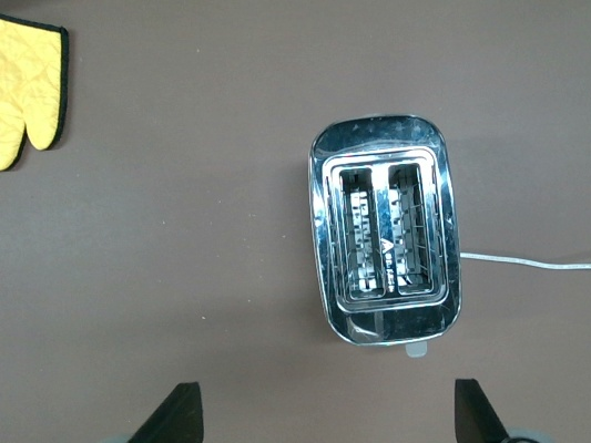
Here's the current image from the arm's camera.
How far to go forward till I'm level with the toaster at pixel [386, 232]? 0.302 metres forward.
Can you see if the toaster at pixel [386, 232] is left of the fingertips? nope
